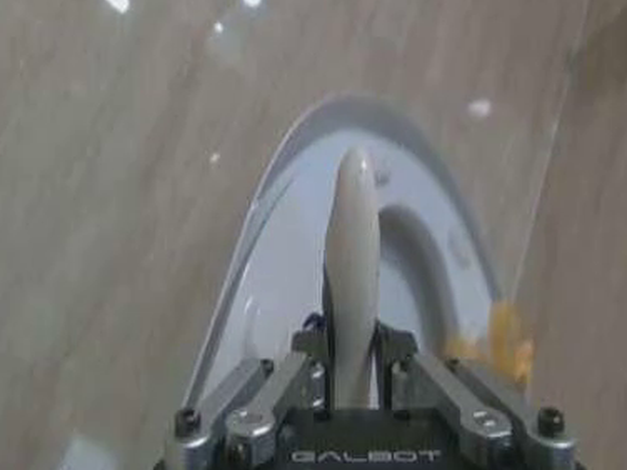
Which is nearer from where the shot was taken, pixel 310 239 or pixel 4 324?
pixel 310 239

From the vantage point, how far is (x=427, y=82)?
3.107ft

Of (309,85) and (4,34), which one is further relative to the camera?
(309,85)

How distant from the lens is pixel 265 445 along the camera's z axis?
13.4 cm

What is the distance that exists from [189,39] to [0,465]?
43.1 centimetres

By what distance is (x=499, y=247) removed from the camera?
1.02 metres

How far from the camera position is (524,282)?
1.03 metres

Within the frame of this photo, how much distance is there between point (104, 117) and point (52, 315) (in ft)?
0.60

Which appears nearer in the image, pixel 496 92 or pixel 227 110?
pixel 227 110

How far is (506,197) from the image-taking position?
1.04 m

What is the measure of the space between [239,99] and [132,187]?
0.571 feet

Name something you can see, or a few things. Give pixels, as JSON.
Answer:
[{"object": "pale stick", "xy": [352, 252]}]

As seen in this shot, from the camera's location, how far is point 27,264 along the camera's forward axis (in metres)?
0.61

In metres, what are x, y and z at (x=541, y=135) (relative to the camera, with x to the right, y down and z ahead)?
(0.471, -0.155, 1.106)

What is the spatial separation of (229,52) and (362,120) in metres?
0.29

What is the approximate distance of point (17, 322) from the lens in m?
0.60

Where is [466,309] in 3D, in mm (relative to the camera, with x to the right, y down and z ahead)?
(152, 55, 545)

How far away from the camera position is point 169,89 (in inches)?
27.69
